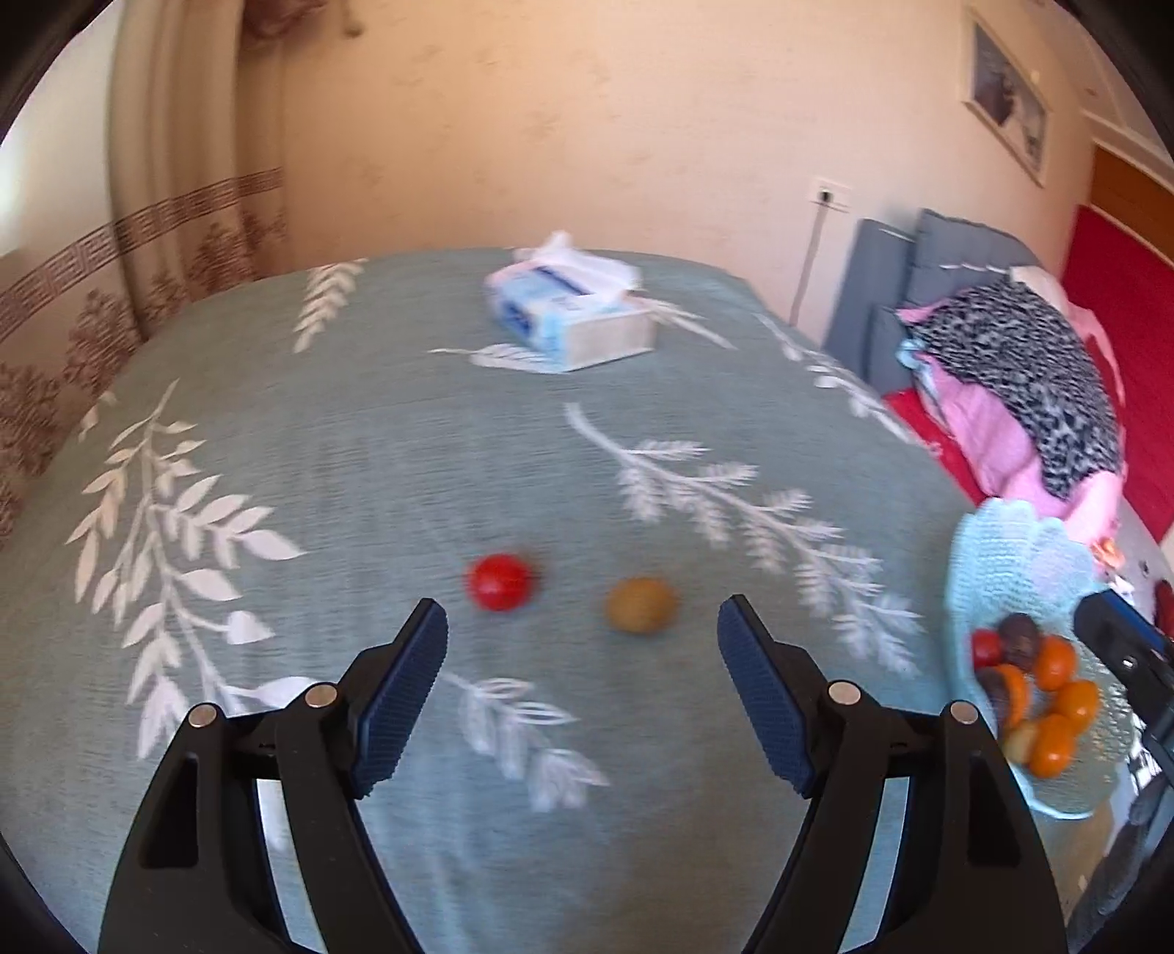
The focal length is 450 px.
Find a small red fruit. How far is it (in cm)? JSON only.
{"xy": [501, 580], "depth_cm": 18.7}
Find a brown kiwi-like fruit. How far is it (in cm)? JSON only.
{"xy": [640, 604], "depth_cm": 18.6}
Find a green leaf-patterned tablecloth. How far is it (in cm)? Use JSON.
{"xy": [367, 456], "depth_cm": 25.6}
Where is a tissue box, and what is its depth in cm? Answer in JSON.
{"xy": [569, 312], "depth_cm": 31.7}
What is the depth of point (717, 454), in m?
0.293
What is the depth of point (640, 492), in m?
0.259
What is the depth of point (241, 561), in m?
0.189
